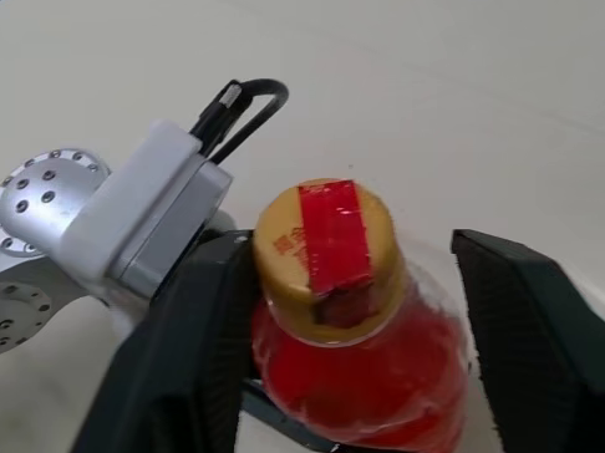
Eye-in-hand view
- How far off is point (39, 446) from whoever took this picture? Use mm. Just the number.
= 286
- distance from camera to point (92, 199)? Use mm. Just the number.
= 144
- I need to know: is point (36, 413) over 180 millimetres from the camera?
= Yes
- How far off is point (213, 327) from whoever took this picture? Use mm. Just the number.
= 67
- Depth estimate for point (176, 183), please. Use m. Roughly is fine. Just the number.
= 0.15
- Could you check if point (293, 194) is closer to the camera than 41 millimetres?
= No
